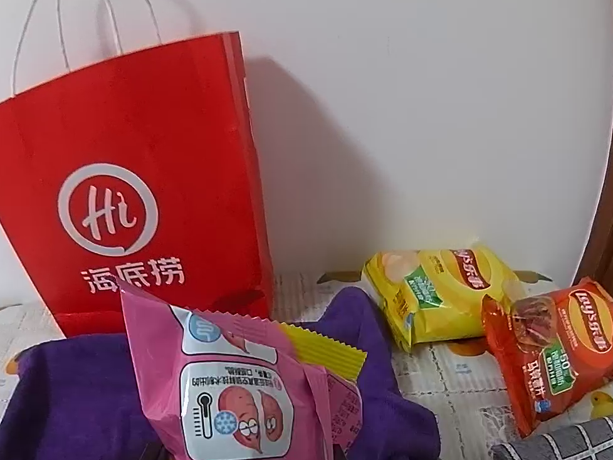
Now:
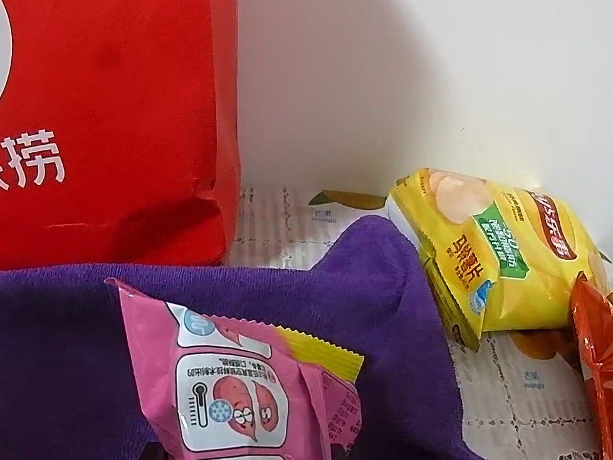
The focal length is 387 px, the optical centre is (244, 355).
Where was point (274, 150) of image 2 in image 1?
[292, 250]
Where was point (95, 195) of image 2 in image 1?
[200, 289]
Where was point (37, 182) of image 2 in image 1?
[167, 283]
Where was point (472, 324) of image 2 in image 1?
[407, 339]
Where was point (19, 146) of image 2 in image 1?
[158, 264]
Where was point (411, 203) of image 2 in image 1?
[373, 274]
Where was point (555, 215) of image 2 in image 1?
[473, 261]
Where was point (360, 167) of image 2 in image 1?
[347, 254]
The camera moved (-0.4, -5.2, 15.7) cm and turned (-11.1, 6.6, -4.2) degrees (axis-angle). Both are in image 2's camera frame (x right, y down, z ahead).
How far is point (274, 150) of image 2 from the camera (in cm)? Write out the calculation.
Match in image 1: (292, 250)
Lens distortion: too large to triangulate
Estimated depth ≈ 24.6 cm
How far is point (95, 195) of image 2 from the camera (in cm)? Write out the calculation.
Match in image 1: (200, 289)
Lens distortion: too large to triangulate
Estimated depth ≈ 15.0 cm
